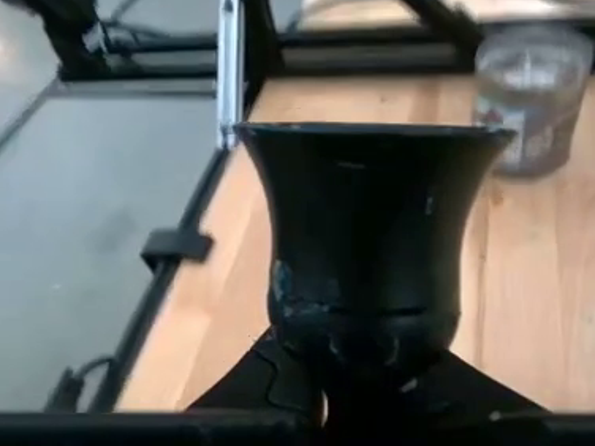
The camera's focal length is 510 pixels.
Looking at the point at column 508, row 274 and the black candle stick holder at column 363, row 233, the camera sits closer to the black candle stick holder at column 363, row 233.
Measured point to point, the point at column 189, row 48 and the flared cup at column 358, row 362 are 23.9 inches apart.
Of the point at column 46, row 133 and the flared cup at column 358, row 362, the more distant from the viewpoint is the point at column 46, row 133.
